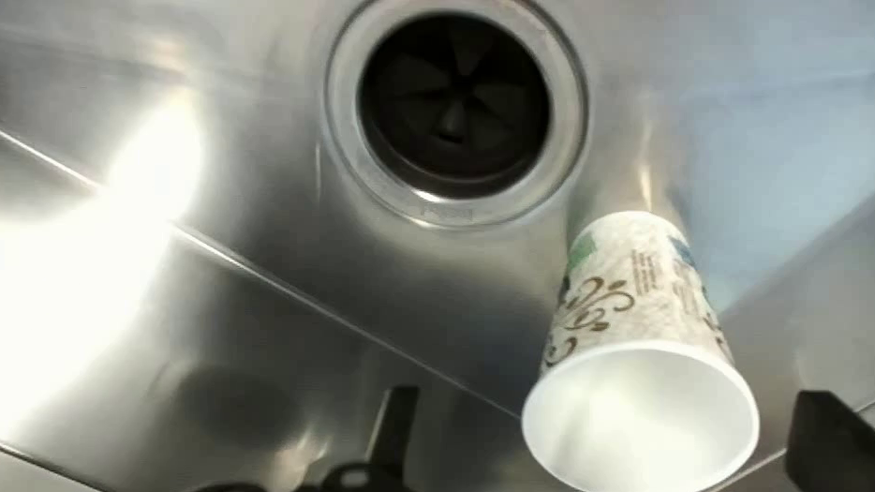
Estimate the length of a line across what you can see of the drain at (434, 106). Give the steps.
Real size: about 8.9 cm
Endpoints: (358, 106), (550, 106)
Size in the image = 550 - 358 = 192 px
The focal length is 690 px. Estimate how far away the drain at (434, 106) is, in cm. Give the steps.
Depth = focal length * real size / size in the image = 690 * 8.9 / 192 = 32.0 cm
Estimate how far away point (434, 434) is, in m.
0.406
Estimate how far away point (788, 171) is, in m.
0.315
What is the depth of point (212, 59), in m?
0.305
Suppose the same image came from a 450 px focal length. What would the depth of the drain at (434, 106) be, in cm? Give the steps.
Depth = focal length * real size / size in the image = 450 * 8.9 / 192 = 20.9 cm
